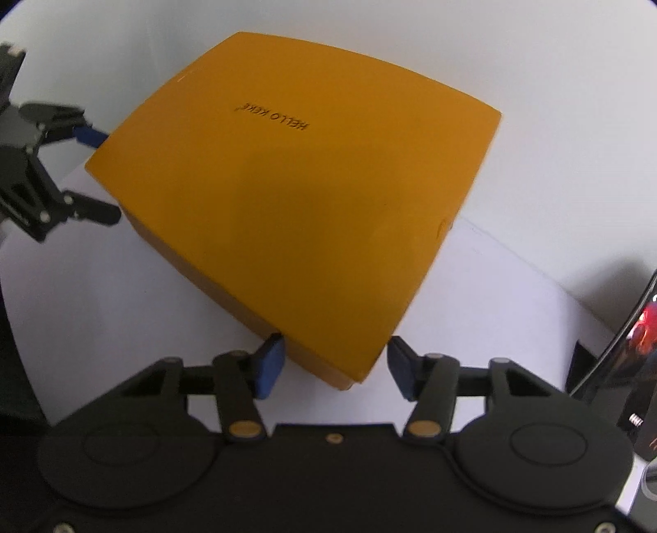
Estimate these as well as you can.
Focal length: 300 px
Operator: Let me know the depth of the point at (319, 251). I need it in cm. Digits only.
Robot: 13.7
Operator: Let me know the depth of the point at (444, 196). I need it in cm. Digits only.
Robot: 14.9
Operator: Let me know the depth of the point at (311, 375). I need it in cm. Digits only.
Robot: 20.8
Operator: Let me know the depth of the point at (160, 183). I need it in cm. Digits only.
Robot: 15.5
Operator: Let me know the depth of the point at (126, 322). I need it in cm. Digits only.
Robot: 21.4
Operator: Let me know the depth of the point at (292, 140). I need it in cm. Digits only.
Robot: 16.1
